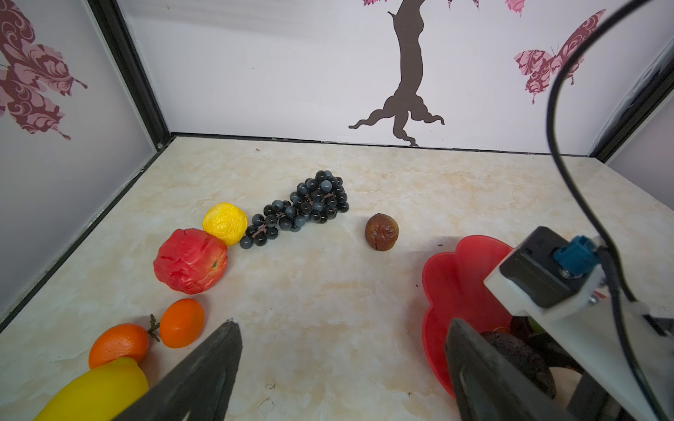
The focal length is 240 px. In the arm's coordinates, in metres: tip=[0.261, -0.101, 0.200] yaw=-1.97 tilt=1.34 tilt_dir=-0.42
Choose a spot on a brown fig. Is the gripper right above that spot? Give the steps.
Brown fig: at (382, 225)
Where the gripper would land: below the image
Gap right in the image: about 0.074 m
Gap up in the image: about 0.198 m
Image right, in the arm's axes = (cos(yaw), sin(yaw)) = (cos(-1.97), sin(-1.97)) = (-0.389, -0.921)
Image up, in the arm's axes = (-sin(yaw), cos(yaw)) = (0.921, -0.389)
Move = gap right * image right + gap up * image up = 0.074 * (-0.389, -0.921) + 0.198 * (0.921, -0.389) = (0.154, -0.145) m
New position = tip + move = (0.261, -0.101) + (0.154, -0.145) = (0.415, -0.246) m
Distance to move = sqrt(0.154^2 + (-0.145)^2) = 0.212 m
Lined up (within 0.02 m)? 0.212 >= 0.02, so no
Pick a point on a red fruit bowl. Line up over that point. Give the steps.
Red fruit bowl: at (460, 297)
Where the gripper would land: below the image
Gap right in the image: about 0.172 m
Gap up in the image: about 0.119 m
Image right, in the arm's axes = (cos(yaw), sin(yaw)) = (cos(-1.97), sin(-1.97)) = (-0.389, -0.921)
Image up, in the arm's axes = (-sin(yaw), cos(yaw)) = (0.921, -0.389)
Move = gap right * image right + gap up * image up = 0.172 * (-0.389, -0.921) + 0.119 * (0.921, -0.389) = (0.043, -0.205) m
New position = tip + move = (0.261, -0.101) + (0.043, -0.205) = (0.304, -0.306) m
Distance to move = sqrt(0.043^2 + (-0.205)^2) = 0.209 m
Lined up before the move (within 0.02 m)? 0.209 >= 0.02, so no
